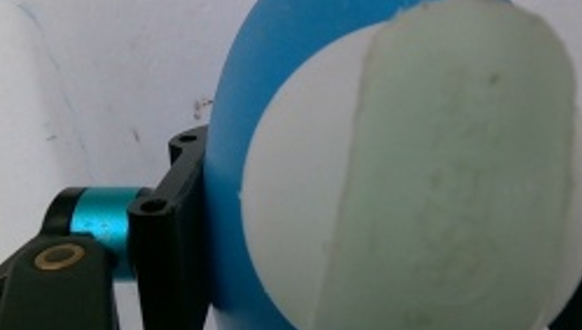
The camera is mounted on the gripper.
[request] How much distance separates the camera from pixel (302, 270)?
[reply] 6.3 centimeters
[request] Between the point located at (419, 186) and pixel (300, 260), what's the distance?
[reply] 1.7 centimeters
[request] How far off is the point located at (260, 50) from pixel (8, 43)?
[reply] 19.0 centimeters
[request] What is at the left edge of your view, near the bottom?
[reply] It's a black mechanical joint with a shiny teal cylindrical part.
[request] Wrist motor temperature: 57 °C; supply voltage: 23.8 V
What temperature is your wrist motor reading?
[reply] 57 °C
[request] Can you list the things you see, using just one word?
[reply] Several
[request] Would you say the point located at (419, 186) or the point located at (260, 50) is farther from the camera?
[reply] The point located at (260, 50)
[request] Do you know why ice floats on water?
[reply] Ice floats because water expands as it freezes, making ice less dense than liquid water.
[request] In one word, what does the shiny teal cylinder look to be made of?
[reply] Metal
